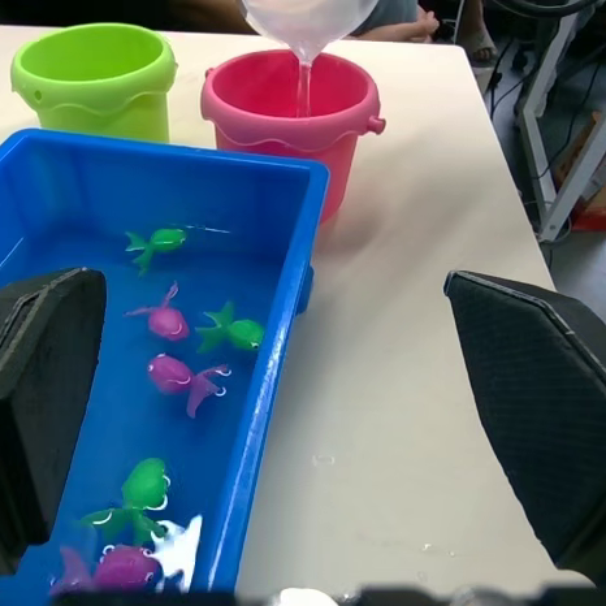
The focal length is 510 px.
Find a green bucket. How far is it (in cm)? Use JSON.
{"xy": [118, 57], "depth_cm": 43.5}
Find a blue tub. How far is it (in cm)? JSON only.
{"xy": [52, 202], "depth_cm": 34.4}
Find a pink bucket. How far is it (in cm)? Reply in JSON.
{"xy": [249, 96], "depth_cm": 37.9}
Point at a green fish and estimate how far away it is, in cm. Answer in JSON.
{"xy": [245, 332], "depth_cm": 27.8}
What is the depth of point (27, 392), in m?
0.06
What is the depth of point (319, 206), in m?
0.26
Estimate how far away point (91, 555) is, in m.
0.20
